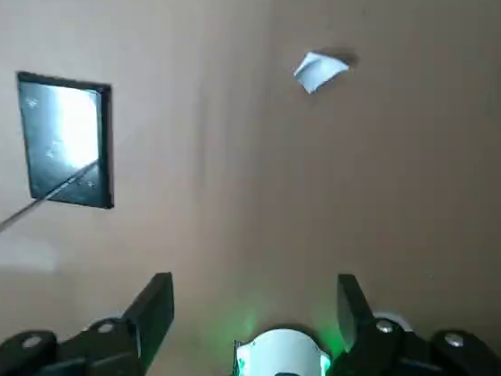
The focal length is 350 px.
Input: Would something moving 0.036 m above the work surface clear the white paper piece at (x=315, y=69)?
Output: yes
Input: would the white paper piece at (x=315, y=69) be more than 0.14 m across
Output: no
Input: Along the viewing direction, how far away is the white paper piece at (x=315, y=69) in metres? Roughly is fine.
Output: 0.50
